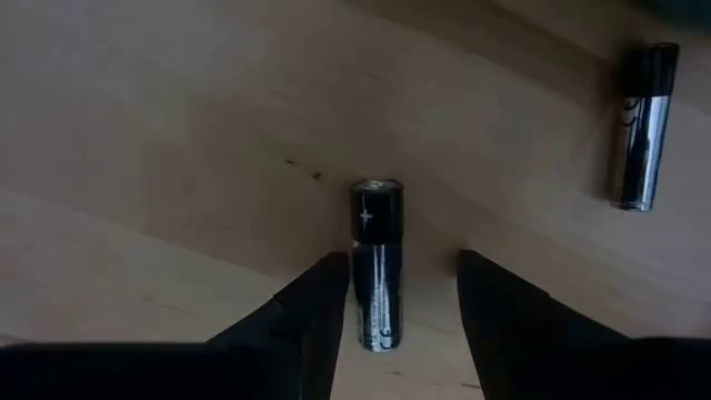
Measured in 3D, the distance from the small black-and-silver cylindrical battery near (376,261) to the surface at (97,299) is 8 cm.
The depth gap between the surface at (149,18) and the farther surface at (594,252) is 3 cm.
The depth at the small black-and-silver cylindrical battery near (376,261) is 10 cm.
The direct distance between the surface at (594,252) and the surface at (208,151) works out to 12 cm.
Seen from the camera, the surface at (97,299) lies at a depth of 10 cm.
